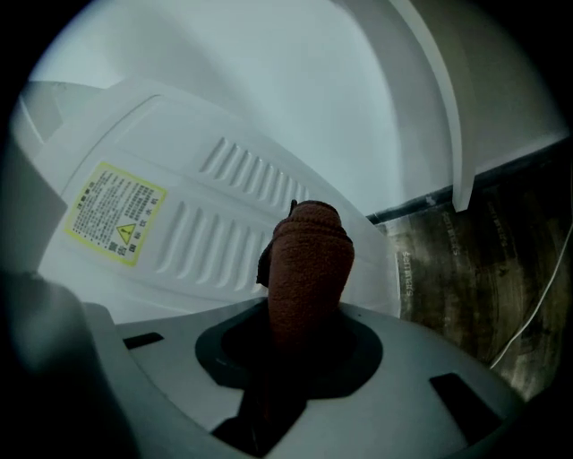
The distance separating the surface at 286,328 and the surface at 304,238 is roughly 0.056 m.
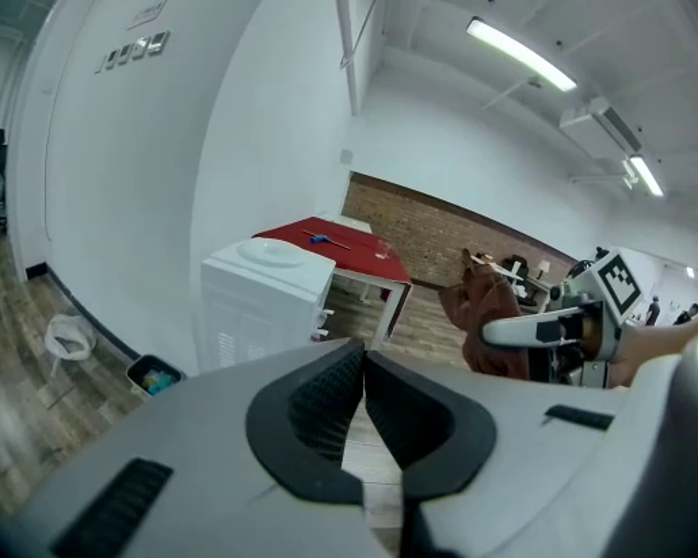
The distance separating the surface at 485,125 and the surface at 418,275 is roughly 2.530 m.
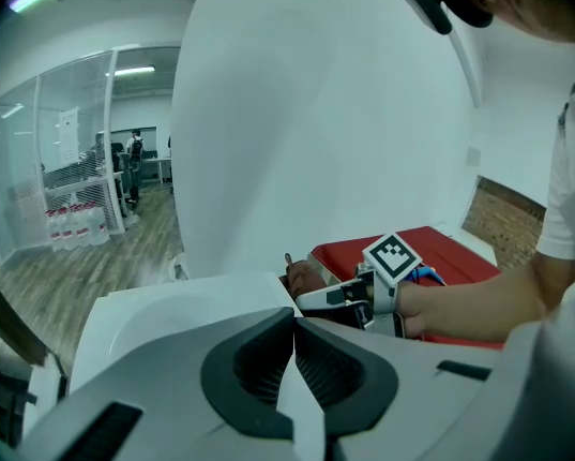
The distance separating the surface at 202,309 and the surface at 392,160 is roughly 0.723 m.
